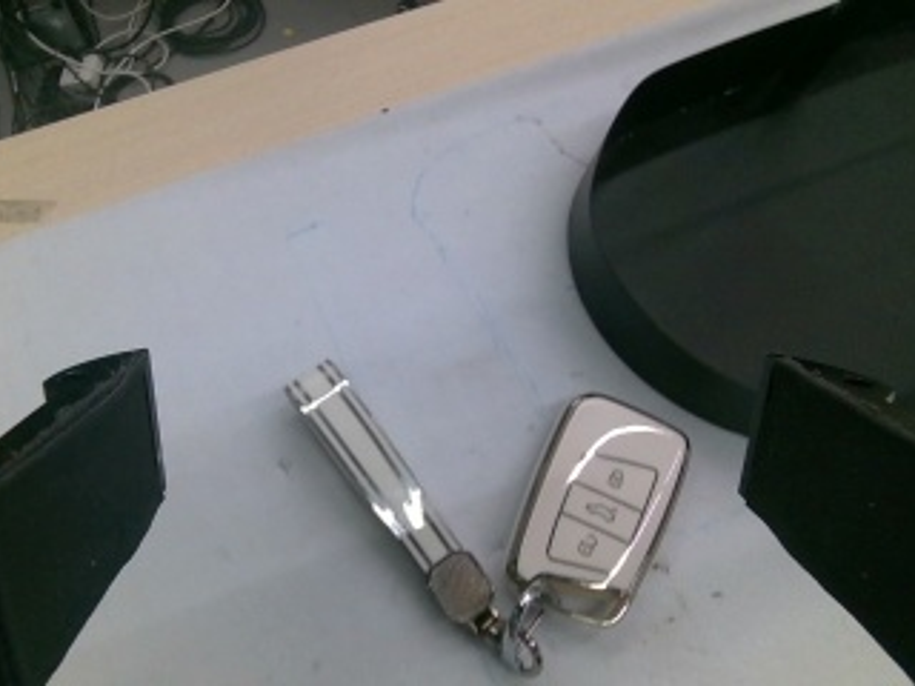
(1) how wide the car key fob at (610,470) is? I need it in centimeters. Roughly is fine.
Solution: Side to side, the width of the car key fob at (610,470) is about 4 cm.
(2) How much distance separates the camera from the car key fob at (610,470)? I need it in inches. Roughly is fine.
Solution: The distance from the camera to the car key fob at (610,470) is 7 in.
